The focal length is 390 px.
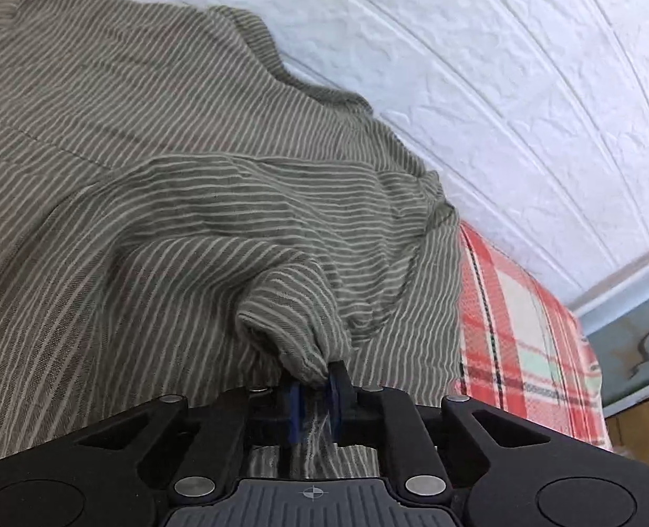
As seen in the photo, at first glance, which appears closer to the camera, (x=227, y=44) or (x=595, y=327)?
(x=227, y=44)

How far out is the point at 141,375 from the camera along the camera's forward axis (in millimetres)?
112

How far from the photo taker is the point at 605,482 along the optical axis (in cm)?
5.2

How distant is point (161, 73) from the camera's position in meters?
0.181

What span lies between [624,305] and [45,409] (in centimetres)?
77.6

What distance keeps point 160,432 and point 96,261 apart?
0.071 m

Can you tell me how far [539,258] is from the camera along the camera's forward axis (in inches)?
19.58

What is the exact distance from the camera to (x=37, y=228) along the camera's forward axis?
0.113 m

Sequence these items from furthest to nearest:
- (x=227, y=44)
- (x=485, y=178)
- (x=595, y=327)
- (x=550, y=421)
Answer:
1. (x=595, y=327)
2. (x=485, y=178)
3. (x=550, y=421)
4. (x=227, y=44)

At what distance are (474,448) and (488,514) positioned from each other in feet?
0.067

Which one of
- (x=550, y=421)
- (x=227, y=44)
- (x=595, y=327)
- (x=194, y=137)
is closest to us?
(x=194, y=137)

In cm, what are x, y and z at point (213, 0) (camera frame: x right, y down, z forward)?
(-8.0, -19.7, 23.5)

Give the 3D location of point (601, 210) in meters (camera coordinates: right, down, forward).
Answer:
(0.368, -0.074, 0.423)

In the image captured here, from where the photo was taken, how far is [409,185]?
251 millimetres

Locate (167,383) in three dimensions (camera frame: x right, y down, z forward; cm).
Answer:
(-5.0, 3.8, 11.5)

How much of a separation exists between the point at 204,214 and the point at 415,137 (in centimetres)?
26.3

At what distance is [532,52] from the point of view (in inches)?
10.65

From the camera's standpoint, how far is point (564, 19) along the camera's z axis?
23.9 centimetres

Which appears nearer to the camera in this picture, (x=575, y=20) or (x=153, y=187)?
(x=153, y=187)

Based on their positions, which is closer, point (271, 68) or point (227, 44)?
point (227, 44)

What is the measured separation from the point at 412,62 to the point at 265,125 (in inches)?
6.19

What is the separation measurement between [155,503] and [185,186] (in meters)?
0.114

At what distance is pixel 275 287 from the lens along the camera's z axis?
0.436 ft
